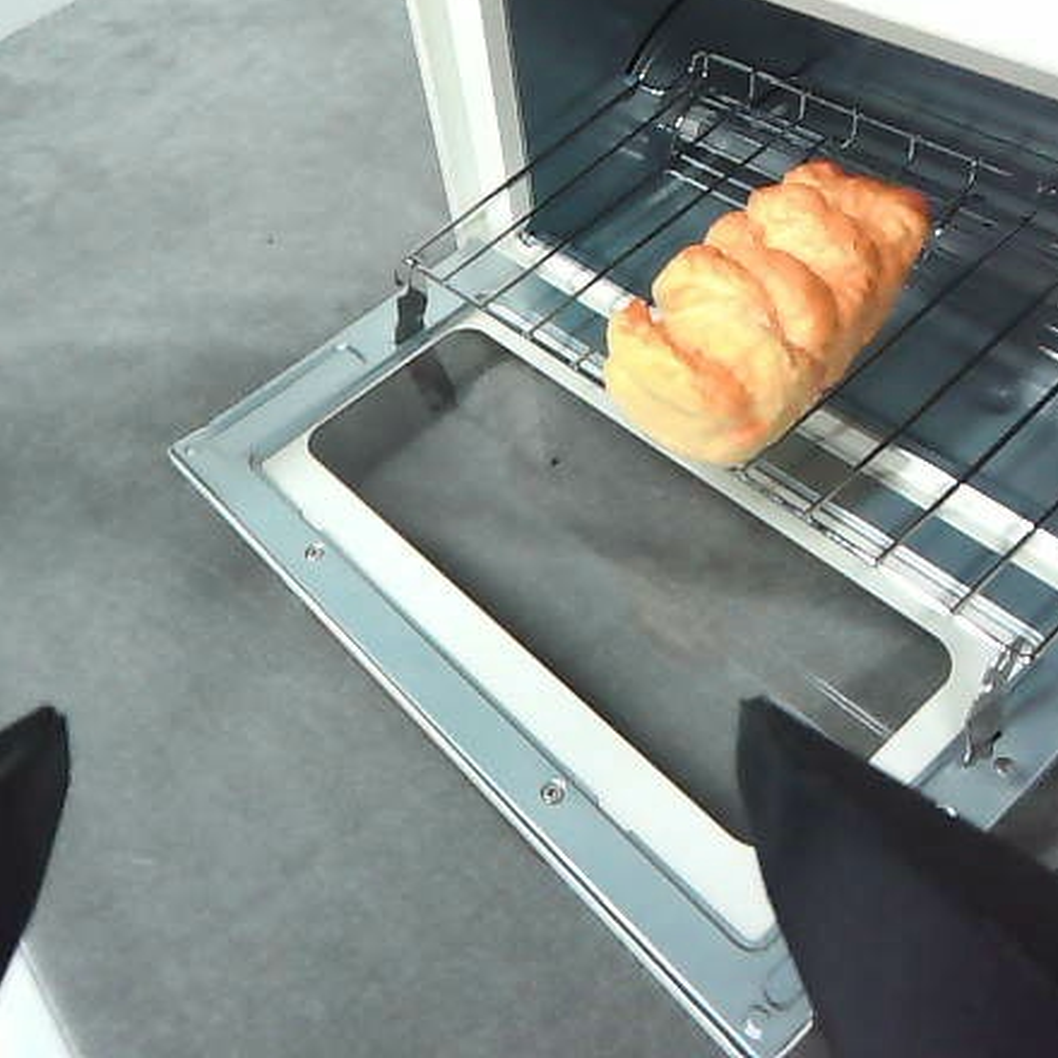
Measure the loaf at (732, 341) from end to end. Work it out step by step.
Physical size ≈ 10.3 cm
Edge pixels: (640, 427), (898, 188)
Apparent size = sqrt((898 - 640)^2 + (427 - 188)^2) = 352 px
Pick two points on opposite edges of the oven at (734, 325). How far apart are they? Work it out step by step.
Physical size ≈ 24.9 cm
Edge pixels: (388, 690), (1016, 29)
Apparent size = sqrt((1016 - 388)^2 + (690 - 29)^2) = 912 px
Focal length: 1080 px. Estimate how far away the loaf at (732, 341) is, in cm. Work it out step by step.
Distance from the camera = focal length * physical size / apparent size = 1080 * 10.3 / 352 = 31.6 cm
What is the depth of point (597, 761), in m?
0.33
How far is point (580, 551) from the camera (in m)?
0.41
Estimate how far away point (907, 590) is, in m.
0.34
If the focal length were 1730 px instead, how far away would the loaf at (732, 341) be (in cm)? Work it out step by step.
Distance from the camera = focal length * physical size / apparent size = 1730 * 10.3 / 352 = 50.6 cm
